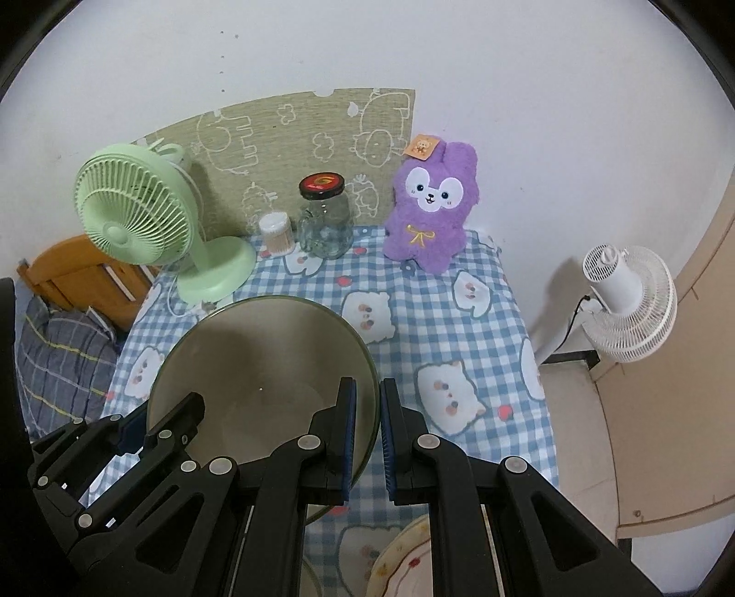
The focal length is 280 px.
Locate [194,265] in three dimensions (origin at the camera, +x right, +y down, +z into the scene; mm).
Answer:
(-331, -97, 470)

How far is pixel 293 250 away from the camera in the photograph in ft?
1.674

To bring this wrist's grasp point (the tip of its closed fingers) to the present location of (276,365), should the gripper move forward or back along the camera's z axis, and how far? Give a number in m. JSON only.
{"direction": "forward", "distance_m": 0.037}

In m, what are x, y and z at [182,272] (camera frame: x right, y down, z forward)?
(-0.358, -0.084, 0.465)

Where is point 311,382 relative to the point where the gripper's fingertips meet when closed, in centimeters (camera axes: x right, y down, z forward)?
(-3.3, 0.3, 3.3)

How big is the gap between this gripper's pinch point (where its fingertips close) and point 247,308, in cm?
8.4

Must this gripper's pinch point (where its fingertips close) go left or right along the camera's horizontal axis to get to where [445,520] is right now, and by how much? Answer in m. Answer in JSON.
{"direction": "right", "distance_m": 0.017}

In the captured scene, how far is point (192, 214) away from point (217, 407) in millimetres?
264

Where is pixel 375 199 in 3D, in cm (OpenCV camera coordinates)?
(2.0, -21.6, 49.4)

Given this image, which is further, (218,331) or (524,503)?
(218,331)

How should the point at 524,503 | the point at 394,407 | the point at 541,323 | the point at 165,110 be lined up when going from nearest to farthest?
the point at 524,503
the point at 394,407
the point at 165,110
the point at 541,323

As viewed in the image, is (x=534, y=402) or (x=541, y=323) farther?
(x=541, y=323)

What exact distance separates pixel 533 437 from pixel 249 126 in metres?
0.628

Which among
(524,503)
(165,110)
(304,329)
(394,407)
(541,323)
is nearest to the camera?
(524,503)

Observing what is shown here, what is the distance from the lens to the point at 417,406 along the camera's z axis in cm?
33.7

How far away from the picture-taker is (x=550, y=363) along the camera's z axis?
3.647 feet

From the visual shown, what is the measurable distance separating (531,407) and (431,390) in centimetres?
14.5

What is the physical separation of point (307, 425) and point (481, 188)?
502mm

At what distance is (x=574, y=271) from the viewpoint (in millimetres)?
627

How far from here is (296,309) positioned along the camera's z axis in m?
0.151

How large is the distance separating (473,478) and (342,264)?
449 millimetres

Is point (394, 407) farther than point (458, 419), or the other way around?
point (458, 419)

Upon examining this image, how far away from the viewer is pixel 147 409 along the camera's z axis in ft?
0.374

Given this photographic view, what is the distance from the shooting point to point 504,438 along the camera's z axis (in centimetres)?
30.1

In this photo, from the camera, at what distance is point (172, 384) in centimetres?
13.2

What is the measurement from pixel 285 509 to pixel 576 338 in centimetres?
128.4

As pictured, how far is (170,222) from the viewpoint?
275 mm
